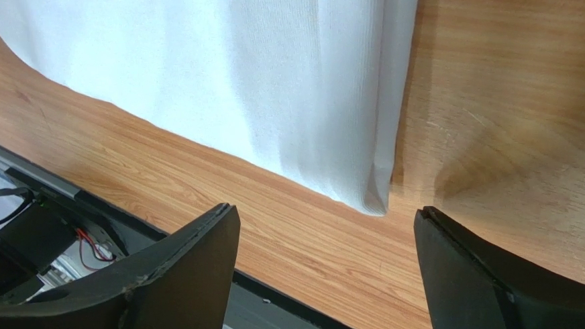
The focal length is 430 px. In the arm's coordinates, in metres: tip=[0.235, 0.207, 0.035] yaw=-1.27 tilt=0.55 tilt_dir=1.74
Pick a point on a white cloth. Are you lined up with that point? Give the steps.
White cloth: at (228, 26)
Spot straight below the gripper: (339, 193)
Gap right in the picture ~ -0.041 m
Gap up in the picture ~ 0.053 m
Picture right, in the arm's axes = (cos(yaw), sin(yaw)) = (cos(-1.27), sin(-1.27)) = (0.296, -0.955)
Picture up, in the arm's axes = (-sin(yaw), cos(yaw)) = (0.955, 0.296)
Move = gap right * picture right + gap up * picture up = -0.041 * (0.296, -0.955) + 0.053 * (0.955, 0.296) = (0.038, 0.055) m
Goal = tip + move = (0.235, 0.207) + (0.038, 0.055) = (0.273, 0.262) m
Distance to move = sqrt(0.038**2 + 0.055**2) = 0.067 m
Lined up (within 0.02 m)? 0.067 >= 0.02, so no
